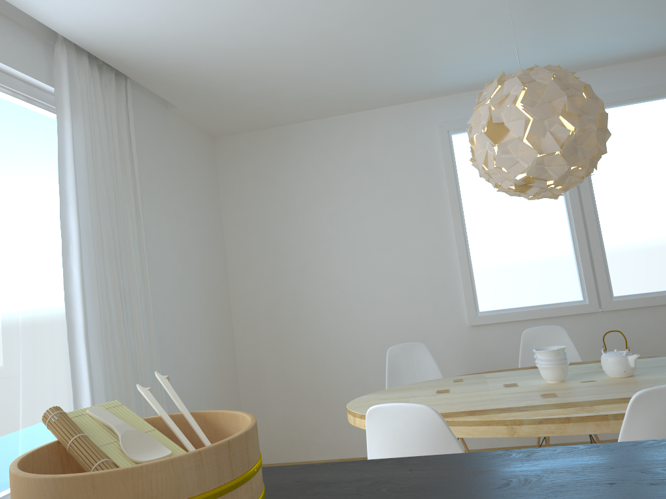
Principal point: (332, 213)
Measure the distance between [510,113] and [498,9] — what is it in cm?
97

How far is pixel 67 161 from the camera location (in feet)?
9.32

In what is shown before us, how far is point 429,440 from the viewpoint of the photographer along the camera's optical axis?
71.6 inches

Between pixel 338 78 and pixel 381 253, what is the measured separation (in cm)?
144

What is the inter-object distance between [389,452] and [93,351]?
1612mm

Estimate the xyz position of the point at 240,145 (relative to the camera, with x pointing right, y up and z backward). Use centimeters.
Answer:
(-78, 58, -490)

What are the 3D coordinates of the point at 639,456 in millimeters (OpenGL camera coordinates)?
(508, -403, -953)

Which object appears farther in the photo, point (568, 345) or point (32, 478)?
point (568, 345)

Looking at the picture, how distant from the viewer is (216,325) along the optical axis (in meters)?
4.41

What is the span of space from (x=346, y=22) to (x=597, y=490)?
271 centimetres

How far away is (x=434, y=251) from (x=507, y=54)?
1.54 metres

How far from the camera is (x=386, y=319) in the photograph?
14.7ft

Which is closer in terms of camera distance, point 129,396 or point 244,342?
point 129,396

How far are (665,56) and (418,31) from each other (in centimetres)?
220

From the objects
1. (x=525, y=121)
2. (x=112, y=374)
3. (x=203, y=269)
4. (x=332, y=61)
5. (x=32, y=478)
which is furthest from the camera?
(x=203, y=269)

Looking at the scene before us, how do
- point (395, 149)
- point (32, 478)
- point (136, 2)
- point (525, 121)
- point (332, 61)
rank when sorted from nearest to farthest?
point (32, 478) → point (525, 121) → point (136, 2) → point (332, 61) → point (395, 149)

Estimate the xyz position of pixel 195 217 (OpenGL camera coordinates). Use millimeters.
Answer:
(-1035, -36, -4331)

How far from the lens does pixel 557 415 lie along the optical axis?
2.13 metres

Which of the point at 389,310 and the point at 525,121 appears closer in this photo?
the point at 525,121

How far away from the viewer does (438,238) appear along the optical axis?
4.48 metres

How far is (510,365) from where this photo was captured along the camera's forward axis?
14.0 feet

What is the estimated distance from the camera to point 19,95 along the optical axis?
9.05ft

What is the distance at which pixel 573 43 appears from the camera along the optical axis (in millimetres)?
3811
